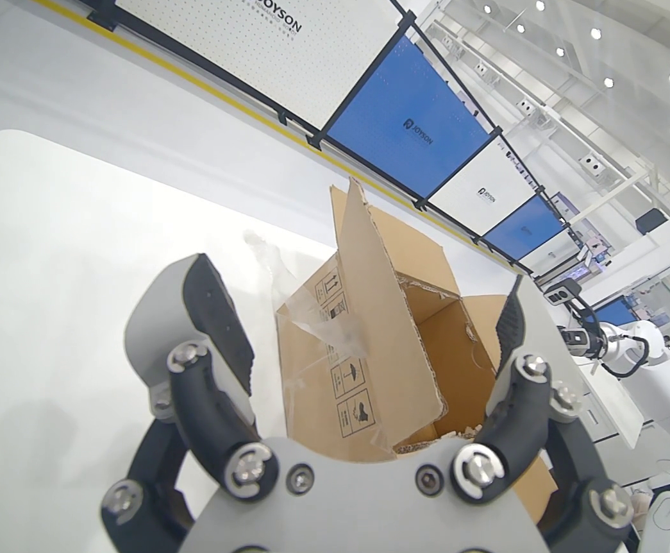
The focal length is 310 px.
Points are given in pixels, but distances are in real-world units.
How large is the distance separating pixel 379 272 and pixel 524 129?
7151 millimetres

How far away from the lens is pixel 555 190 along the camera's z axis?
5566 mm

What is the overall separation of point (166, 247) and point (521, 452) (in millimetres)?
471

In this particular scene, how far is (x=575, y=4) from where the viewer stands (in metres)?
4.320

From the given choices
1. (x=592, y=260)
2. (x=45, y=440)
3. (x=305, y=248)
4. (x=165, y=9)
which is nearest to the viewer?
(x=45, y=440)

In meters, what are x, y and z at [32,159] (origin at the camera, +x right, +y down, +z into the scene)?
(-0.375, -0.144, 0.382)

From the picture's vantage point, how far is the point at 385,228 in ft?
1.670

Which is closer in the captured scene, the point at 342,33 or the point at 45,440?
the point at 45,440

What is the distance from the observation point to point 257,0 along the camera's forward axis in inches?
69.40

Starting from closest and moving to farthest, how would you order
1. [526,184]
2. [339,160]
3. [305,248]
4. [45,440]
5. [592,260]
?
1. [45,440]
2. [305,248]
3. [339,160]
4. [526,184]
5. [592,260]

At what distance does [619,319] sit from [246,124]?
6.516 metres

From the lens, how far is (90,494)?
260mm

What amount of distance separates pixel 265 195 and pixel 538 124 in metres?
6.319

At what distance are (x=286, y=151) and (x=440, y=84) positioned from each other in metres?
1.394

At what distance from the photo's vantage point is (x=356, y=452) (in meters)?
0.295

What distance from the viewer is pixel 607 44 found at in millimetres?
4367

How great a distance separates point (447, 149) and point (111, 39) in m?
2.654

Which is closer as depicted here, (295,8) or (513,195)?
(295,8)

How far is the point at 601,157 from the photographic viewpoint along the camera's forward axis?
16.853ft

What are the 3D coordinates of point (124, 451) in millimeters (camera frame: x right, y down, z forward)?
(-192, 160, 291)

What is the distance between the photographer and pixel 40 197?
36.6cm

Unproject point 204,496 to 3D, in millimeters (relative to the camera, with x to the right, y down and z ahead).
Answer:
(-126, 212, 305)

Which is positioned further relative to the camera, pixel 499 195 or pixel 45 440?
pixel 499 195
